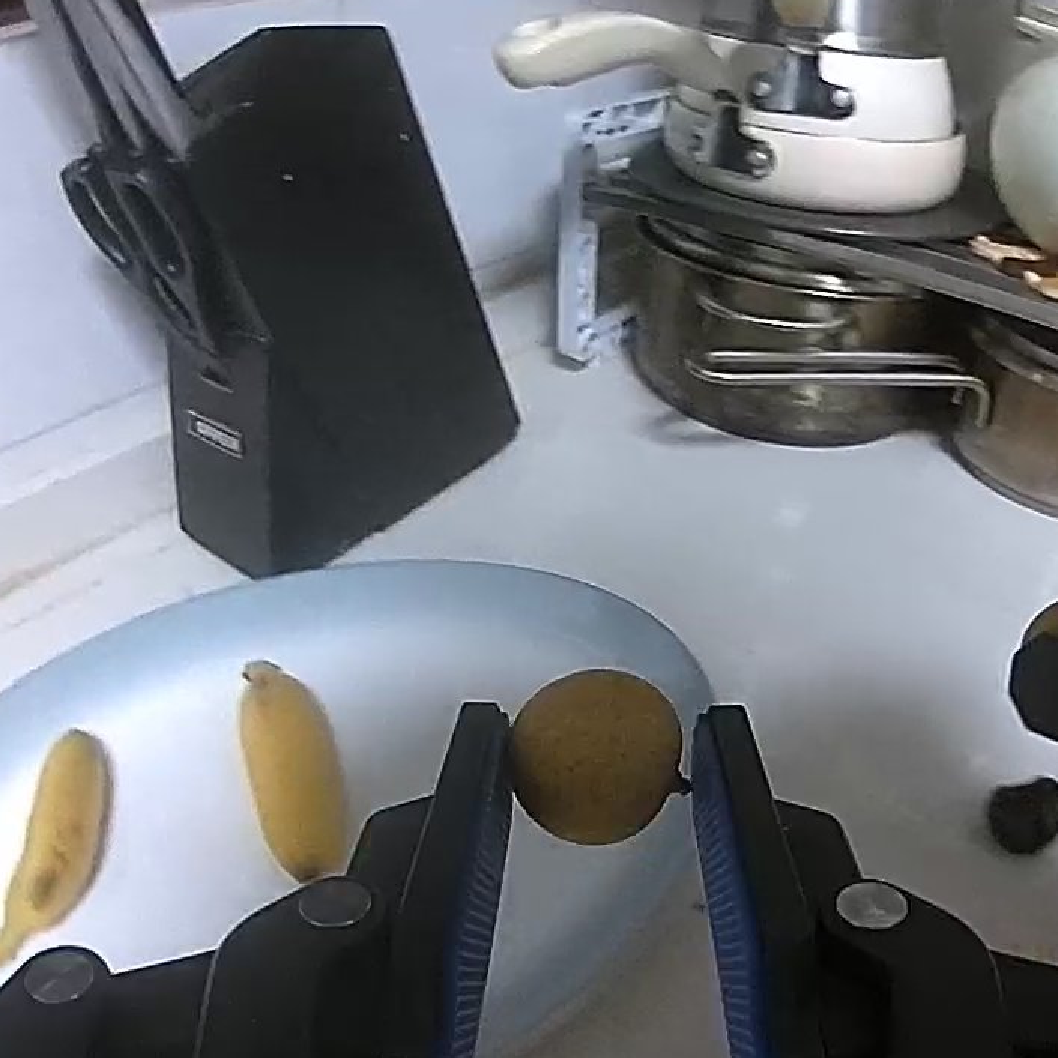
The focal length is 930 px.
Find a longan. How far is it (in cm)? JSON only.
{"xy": [598, 756], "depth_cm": 11.0}
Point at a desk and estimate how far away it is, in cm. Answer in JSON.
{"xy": [914, 531], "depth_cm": 45.5}
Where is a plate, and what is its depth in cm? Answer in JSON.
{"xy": [433, 636], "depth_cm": 36.7}
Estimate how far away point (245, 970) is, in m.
0.06
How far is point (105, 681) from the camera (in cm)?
32.2
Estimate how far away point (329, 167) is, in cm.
32.9
